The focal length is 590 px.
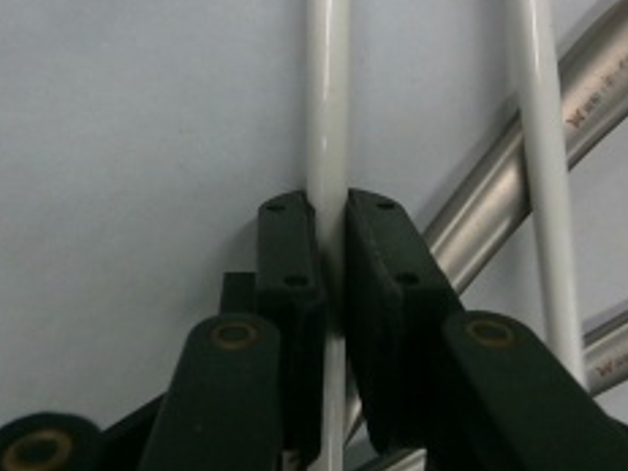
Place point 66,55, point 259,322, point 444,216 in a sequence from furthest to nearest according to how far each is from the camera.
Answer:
point 444,216 → point 66,55 → point 259,322

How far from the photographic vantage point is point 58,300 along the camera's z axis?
3.98 inches

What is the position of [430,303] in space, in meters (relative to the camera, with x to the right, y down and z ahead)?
(0.014, 0.008, 0.075)

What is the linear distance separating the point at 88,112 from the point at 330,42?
4.5 cm

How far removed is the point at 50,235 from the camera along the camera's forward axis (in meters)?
0.10

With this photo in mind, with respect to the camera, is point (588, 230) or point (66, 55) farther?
point (588, 230)

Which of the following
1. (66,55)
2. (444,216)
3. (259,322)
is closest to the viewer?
(259,322)

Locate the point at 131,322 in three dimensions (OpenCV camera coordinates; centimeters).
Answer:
(-3.3, 1.6, 10.5)

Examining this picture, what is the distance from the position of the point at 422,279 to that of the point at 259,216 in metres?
0.04

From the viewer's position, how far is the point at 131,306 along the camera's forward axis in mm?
104

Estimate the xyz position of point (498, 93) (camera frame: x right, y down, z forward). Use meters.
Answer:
(0.036, -0.028, 0.116)

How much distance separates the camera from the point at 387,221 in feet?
0.29

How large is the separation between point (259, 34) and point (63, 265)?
0.05 m

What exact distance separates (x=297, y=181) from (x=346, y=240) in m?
0.01

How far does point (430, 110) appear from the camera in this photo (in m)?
0.11

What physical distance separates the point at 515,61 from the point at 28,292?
0.10 meters

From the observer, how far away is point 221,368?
0.207 feet

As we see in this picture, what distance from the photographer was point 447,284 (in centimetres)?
7.6

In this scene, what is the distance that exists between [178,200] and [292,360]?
43mm

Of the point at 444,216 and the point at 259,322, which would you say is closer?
the point at 259,322

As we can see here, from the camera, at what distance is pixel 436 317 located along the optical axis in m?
0.08

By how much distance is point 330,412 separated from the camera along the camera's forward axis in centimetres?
9.7
